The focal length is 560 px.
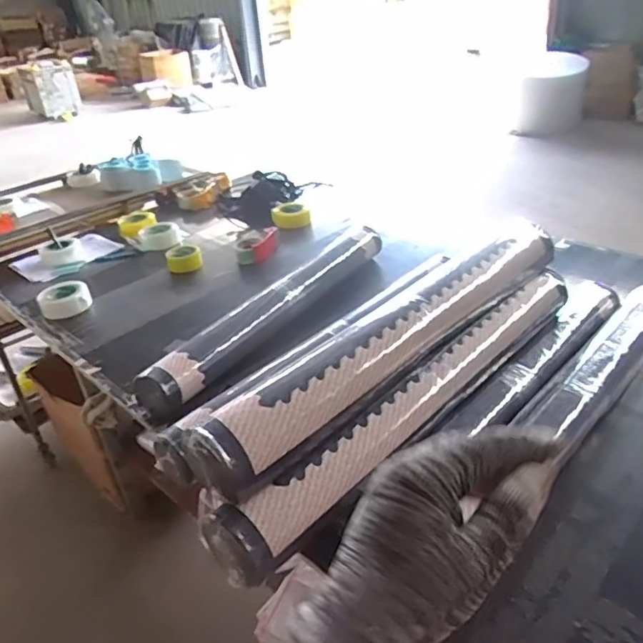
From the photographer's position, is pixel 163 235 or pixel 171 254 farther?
pixel 163 235

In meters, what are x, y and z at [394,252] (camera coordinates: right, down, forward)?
(0.219, -0.207, 1.686)

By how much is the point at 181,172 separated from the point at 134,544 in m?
1.60

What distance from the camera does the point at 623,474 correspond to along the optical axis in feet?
2.92

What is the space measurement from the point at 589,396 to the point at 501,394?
0.444ft

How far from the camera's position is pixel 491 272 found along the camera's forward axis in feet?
3.25

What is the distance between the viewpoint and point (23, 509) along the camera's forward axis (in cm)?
220.9

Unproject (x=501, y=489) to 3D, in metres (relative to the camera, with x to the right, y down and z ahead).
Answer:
(0.086, 0.081, 0.269)

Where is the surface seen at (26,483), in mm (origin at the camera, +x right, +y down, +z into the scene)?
(-1199, 659, 2291)

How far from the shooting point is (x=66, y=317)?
4.964ft

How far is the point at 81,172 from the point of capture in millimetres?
2569

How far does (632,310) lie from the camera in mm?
1122

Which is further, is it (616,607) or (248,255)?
(248,255)

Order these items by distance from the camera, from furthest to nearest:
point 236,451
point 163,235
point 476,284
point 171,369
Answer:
point 163,235 → point 171,369 → point 476,284 → point 236,451

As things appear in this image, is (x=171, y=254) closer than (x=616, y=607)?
No

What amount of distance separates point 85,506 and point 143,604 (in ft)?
2.32

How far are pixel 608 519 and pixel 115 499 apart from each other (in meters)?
1.74

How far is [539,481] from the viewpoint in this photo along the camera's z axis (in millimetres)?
274

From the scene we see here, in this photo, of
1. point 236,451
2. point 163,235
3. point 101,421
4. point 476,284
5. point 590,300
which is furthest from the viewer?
point 163,235

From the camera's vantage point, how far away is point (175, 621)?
1657mm

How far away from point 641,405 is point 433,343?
43.7 cm

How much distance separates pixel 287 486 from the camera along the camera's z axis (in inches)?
27.14

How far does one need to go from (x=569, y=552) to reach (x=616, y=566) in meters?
0.06
